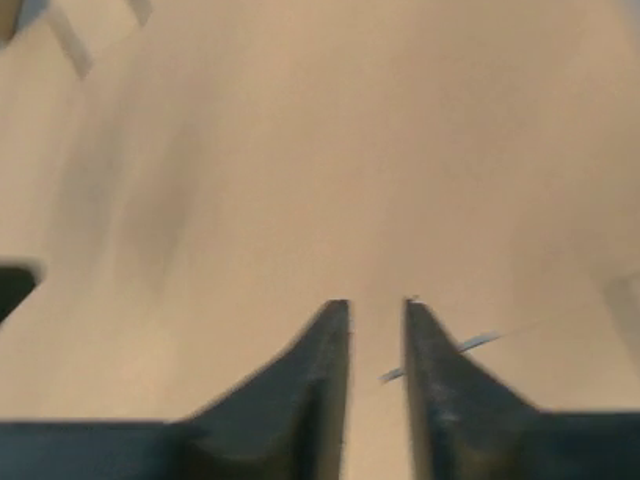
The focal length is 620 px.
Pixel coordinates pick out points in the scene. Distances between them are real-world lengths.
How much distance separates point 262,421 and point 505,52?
0.260 meters

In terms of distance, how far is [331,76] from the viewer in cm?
33.7

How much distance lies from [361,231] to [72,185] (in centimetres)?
21.5

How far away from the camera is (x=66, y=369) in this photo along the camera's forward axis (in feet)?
1.413

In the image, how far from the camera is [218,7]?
373 millimetres

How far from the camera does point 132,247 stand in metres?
0.404

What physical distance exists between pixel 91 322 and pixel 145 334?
4.6 centimetres

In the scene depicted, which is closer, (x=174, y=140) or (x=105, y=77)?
(x=174, y=140)

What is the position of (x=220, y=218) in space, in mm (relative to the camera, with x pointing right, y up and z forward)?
(-58, 13, 371)

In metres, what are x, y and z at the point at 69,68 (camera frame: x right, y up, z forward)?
(-0.168, 0.116, 0.432)

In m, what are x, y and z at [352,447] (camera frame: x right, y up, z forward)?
(0.018, -0.111, 0.329)

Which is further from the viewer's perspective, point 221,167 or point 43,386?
point 43,386

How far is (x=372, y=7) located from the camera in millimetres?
325

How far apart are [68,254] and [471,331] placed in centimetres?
27.8

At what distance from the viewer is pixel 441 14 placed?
0.307 m

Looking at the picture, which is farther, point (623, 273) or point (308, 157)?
point (308, 157)

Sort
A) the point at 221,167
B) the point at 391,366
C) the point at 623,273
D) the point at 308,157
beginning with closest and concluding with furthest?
the point at 623,273 < the point at 391,366 < the point at 308,157 < the point at 221,167

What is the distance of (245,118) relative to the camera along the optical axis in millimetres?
363

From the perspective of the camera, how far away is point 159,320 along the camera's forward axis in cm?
39.3

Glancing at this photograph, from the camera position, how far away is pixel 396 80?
12.55 inches

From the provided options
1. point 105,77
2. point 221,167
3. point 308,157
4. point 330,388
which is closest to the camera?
point 330,388

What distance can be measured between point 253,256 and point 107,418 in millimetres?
155

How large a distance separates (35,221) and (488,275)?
31.8 cm
